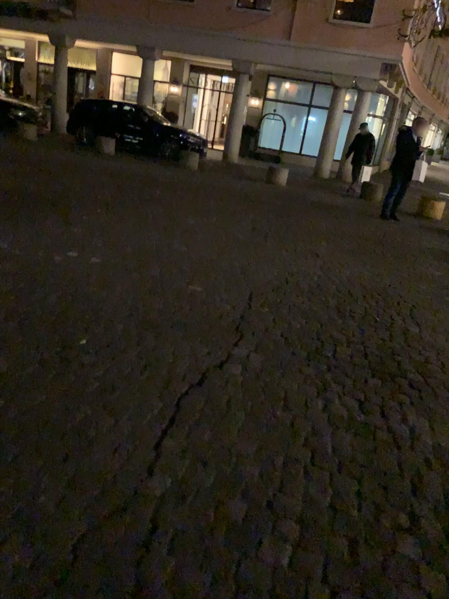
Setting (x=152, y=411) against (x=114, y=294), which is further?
(x=114, y=294)

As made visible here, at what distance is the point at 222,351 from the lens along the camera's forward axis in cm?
274

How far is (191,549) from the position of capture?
57.3 inches

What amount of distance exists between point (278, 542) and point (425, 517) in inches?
23.1

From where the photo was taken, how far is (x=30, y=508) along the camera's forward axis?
4.92ft

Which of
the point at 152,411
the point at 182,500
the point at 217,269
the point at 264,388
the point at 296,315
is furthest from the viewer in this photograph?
the point at 217,269

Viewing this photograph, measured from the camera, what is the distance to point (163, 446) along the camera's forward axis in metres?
1.88

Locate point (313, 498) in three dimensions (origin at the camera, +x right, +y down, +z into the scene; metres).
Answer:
(0.32, 0.72, 1.75)

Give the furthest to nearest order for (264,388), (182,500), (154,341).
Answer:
(154,341) > (264,388) > (182,500)

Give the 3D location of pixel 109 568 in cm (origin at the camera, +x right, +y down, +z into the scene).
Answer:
(-31, 75, 135)

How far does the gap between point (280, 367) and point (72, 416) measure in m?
1.15

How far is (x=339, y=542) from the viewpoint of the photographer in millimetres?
1576

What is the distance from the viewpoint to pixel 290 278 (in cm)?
426

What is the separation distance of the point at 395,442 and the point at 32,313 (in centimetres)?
197

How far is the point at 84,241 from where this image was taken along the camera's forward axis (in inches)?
168

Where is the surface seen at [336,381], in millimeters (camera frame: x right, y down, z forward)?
(599, 468, 2635)

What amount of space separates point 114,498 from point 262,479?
1.74 ft

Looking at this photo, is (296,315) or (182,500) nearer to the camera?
(182,500)

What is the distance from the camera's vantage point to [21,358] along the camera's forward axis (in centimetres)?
230

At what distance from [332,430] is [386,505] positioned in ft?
1.45

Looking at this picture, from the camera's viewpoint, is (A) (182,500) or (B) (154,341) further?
(B) (154,341)

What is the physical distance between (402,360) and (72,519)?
2.23m

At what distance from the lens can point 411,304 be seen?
13.7ft
